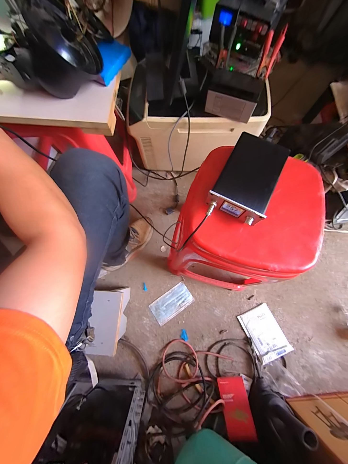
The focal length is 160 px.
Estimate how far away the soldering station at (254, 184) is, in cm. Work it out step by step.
Edge pixels: (268, 141), (232, 216)
Real size: about 15.8 cm
Apparent size = sqrt((268 - 232)^2 + (216 - 141)^2) = 83 px
Depth = focal length * real size / apparent size = 160 * 15.8 / 83 = 30.5 cm
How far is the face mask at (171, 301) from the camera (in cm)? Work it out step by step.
Edge pixels: (154, 316), (188, 290)
Real size: about 18.4 cm
Apparent size = sqrt((188 - 154)^2 + (316 - 290)^2) = 43 px
Depth = focal length * real size / apparent size = 160 * 18.4 / 43 = 68.5 cm
